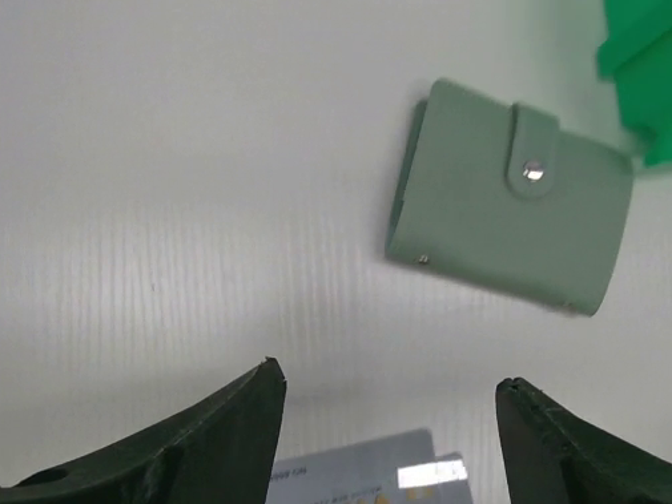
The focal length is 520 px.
Can you confirm whether the card holder at (510, 204) is wider than 0.2 m?
no

In the photo, does the bright green bin at (667, 51) lie right or left of the card holder at (510, 204)?
right

With respect to the picture, does the card holder at (510, 204) head down or up to reach the bright green bin at (667, 51)?
up

